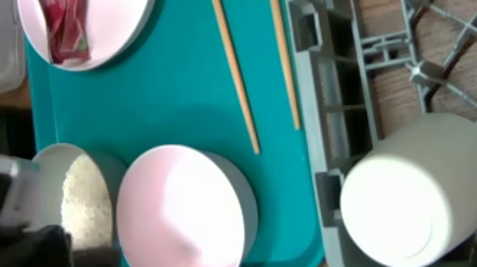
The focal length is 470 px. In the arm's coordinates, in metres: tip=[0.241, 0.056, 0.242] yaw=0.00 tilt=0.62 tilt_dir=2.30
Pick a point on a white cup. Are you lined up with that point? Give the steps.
White cup: at (424, 191)
Spot straight below the gripper: (395, 164)
Error right in the image ~ 0.013 m
Error up in the image ~ -0.011 m
Image right, in the arm's axes = (cos(yaw), sin(yaw)) = (cos(0.00), sin(0.00)) = (1.000, 0.000)
Image up, in the arm's axes = (-sin(yaw), cos(yaw)) = (0.000, 1.000)
Move = error right * image right + error up * image up = 0.013 * (1.000, 0.000) + (-0.011) * (0.000, 1.000) = (0.013, -0.011) m
New position = tip + move = (0.241, 0.056) + (0.013, -0.011) = (0.254, 0.045) m
Length of the move = sqrt(0.013**2 + (-0.011)**2) = 0.017 m
Lined up (within 0.02 m)? 0.017 < 0.02, so yes
